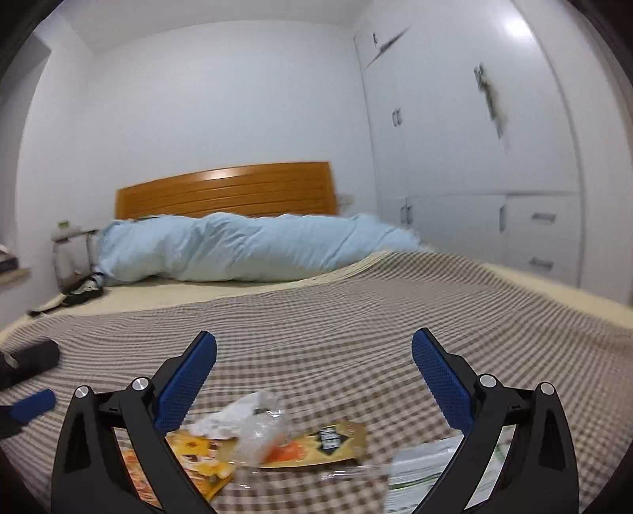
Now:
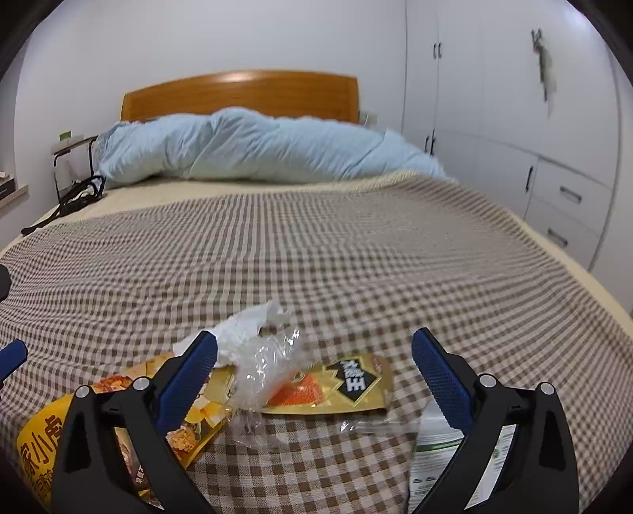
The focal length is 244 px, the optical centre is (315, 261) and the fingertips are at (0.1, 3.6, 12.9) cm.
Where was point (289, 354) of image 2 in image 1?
[280, 425]
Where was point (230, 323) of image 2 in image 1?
[231, 408]
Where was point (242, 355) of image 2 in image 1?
[242, 429]
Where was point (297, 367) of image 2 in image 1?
[286, 435]
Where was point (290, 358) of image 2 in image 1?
[280, 428]
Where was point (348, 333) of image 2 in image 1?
[327, 408]
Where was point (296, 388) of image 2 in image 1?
[284, 450]
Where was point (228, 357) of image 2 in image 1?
[231, 431]
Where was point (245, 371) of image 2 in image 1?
[245, 438]
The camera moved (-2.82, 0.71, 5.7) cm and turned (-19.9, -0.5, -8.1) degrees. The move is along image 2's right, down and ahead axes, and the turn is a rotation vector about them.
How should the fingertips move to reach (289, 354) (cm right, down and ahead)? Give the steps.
Match in image 1: (280, 425)
Lens distortion: too large to triangulate
Depth ≈ 14.6 cm
Right of the camera ≈ -1.6 cm
Down from the camera ≈ 5.8 cm
Offset = (right, down, depth) − fingertips = (-1.6, 5.8, 14.6) − (0.1, 3.6, 12.9) = (-1.7, 2.2, 1.7) cm
Between the fingers? no
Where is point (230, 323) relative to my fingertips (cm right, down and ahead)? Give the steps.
Match in image 1: (231, 408)
Lens distortion: too large to triangulate
Depth ≈ 16.7 cm
Right of the camera ≈ -6.2 cm
Down from the camera ≈ 4.5 cm
Offset = (right, down, depth) − fingertips = (-6.2, 4.5, 16.7) − (0.1, 3.6, 12.9) = (-6.3, 0.9, 3.8) cm
Between the fingers? no
